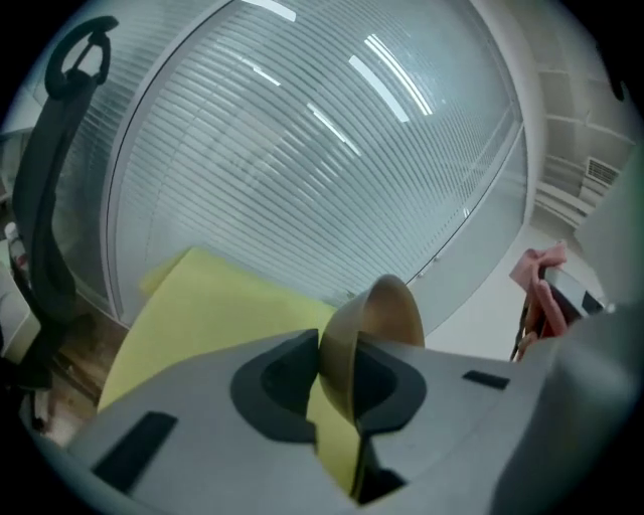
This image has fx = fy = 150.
### The spot at pixel <277, 308> is how far from the spot at pixel <306, 264> (centimeters)? A rough figure will do.
The spot at pixel <306, 264> and the spot at pixel <277, 308> are 16 centimeters apart.

### Straight-line distance, the spot at pixel <424, 223> to the spot at pixel <256, 284> (centimeters)? A rough figure will do.
The distance separating the spot at pixel <424, 223> and the spot at pixel <256, 284> is roughly 60 centimeters.

### Find the distance between the spot at pixel <277, 308> and the camera. Give it in centimeters. A rough figure will do.
Looking through the camera, the spot at pixel <277, 308> is about 37 centimeters away.

### What is the distance between the camera and the spot at pixel <256, 284> (centimeters)? A rough figure will do.
From the lens, the spot at pixel <256, 284> is about 39 centimeters away.

